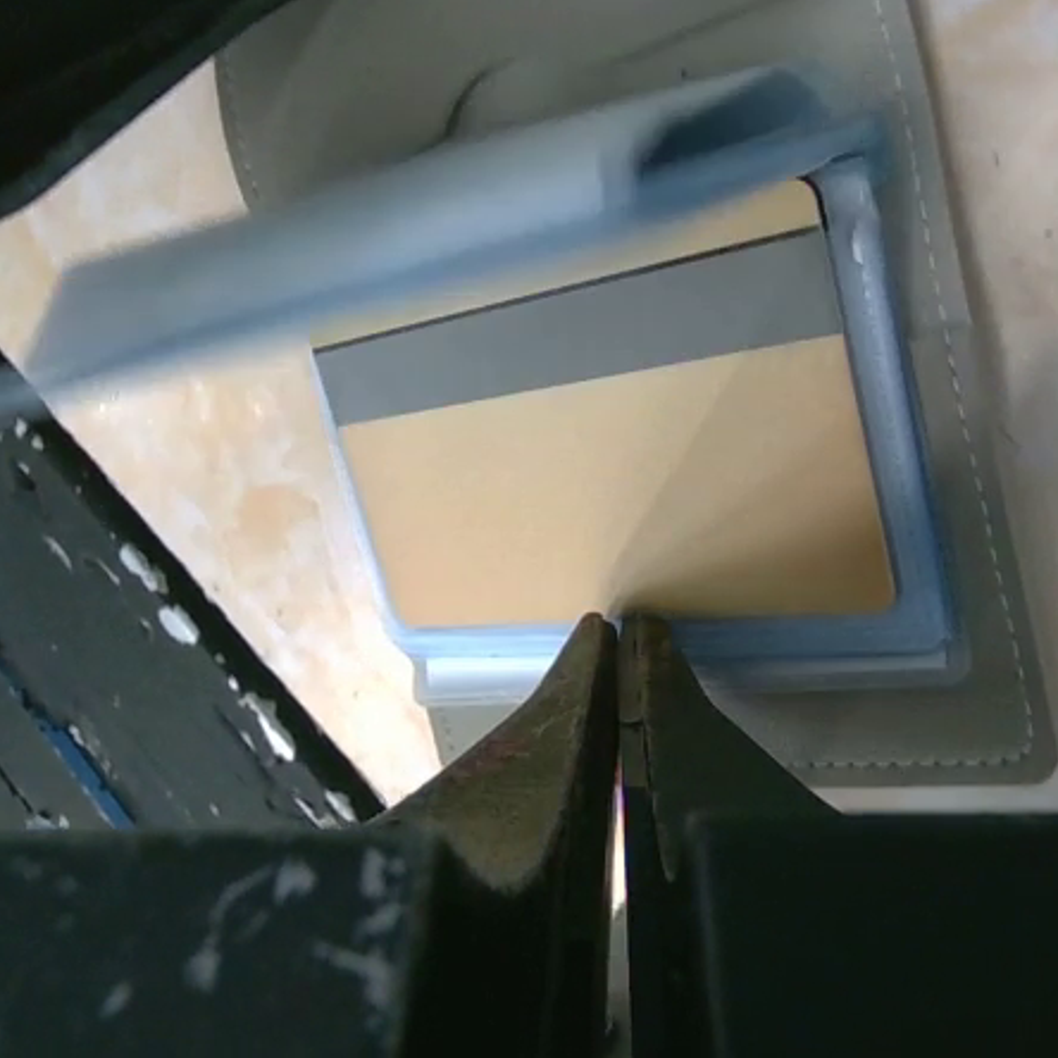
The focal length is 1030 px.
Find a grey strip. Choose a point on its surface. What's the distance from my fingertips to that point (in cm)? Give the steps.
Where the fingertips would meet: pixel (626, 635), depth: about 14.9 cm
Grey strip: pixel (732, 301), depth: about 13.1 cm
Forward = object depth - fingertip depth = 13.1 - 14.9 = -1.8 cm
Right of the fingertips: about 1.4 cm
Down from the fingertips: about -4.5 cm
Distance = sqrt(forward^2 + right^2 + down^2) = sqrt((-1.8)^2 + 1.4^2 + (-4.5)^2) = 5.0 cm
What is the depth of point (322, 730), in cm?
20.6
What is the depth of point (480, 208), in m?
0.14
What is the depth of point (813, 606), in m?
0.14
